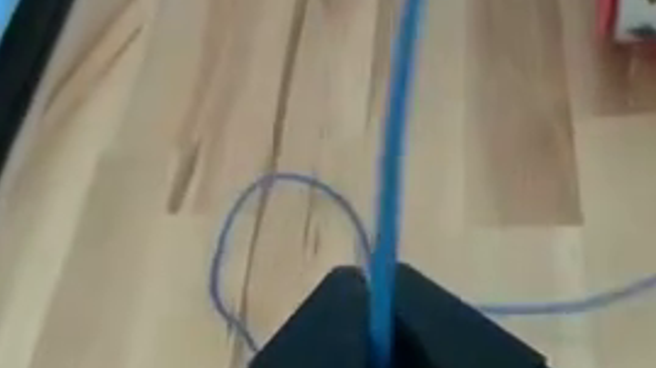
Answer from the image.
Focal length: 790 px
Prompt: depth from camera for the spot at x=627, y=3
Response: I'd say 296 millimeters.

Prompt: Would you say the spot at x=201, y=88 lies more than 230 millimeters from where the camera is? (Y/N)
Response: Y.

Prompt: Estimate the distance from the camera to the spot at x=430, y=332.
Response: Close to 82 millimeters.

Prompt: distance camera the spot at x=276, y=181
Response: It's 352 millimeters away.

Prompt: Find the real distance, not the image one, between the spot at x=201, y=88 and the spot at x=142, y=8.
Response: Looks like 85 millimeters.

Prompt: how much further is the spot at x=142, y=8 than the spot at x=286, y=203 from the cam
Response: Roughly 105 millimeters farther from the camera.

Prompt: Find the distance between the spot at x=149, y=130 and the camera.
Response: 388 millimeters, roughly.

